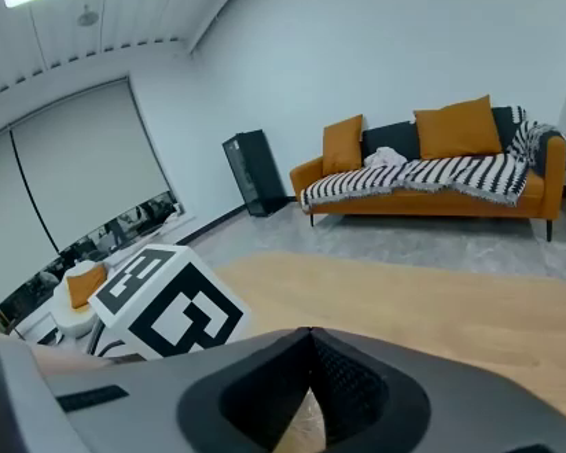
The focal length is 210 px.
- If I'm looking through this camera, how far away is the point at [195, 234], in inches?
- Roughly 115.6 inches.
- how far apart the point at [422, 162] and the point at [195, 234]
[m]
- Roughly 2.851 meters.
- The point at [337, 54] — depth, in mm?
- Roughly 1424 millimeters.
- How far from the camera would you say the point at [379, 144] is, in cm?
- Roughly 149.2 centimeters.
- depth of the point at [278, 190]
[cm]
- Roughly 271.1 centimeters.
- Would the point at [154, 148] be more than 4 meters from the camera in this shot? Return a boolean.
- False
